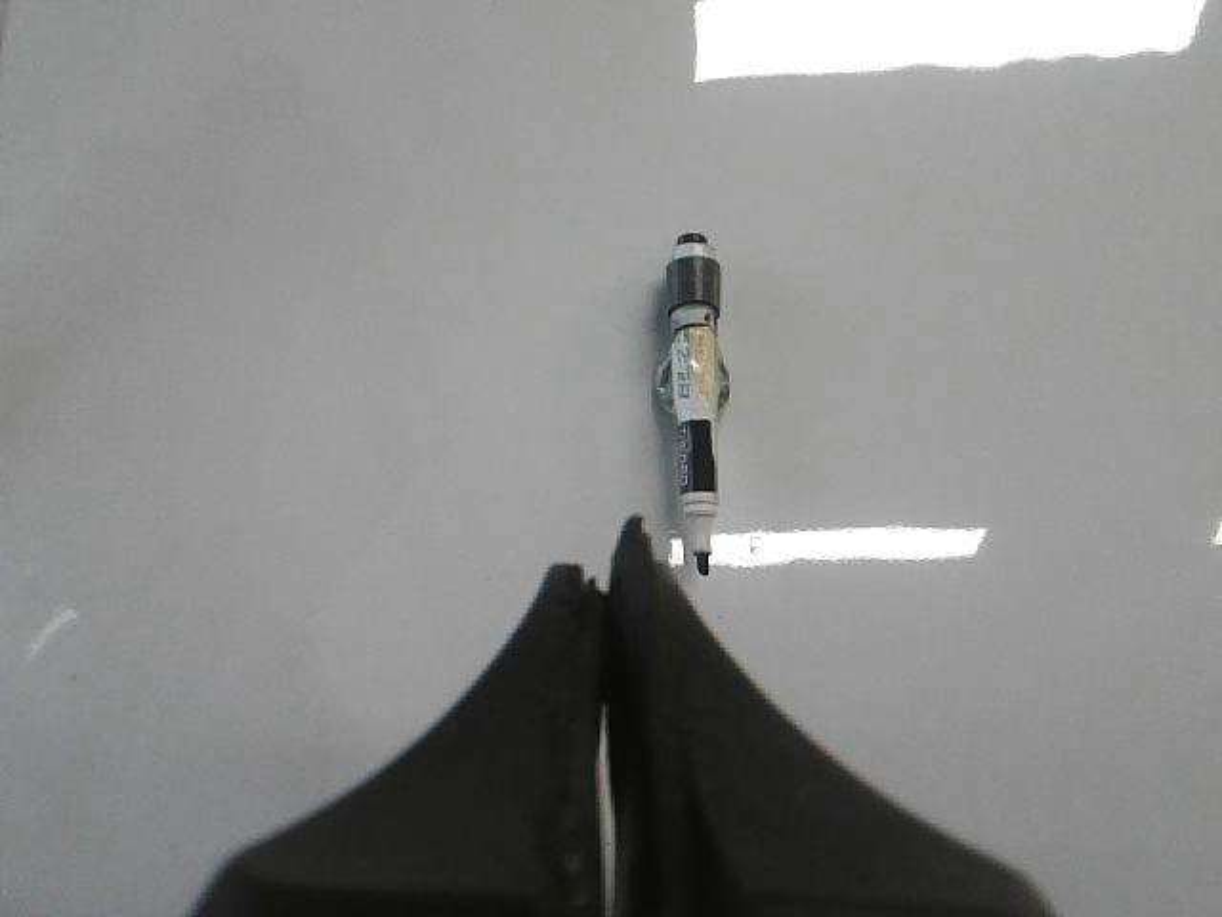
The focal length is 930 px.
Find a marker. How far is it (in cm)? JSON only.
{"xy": [694, 381], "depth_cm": 35.4}
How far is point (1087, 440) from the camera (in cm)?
37.6
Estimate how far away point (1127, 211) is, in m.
0.392
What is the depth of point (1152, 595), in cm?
36.6
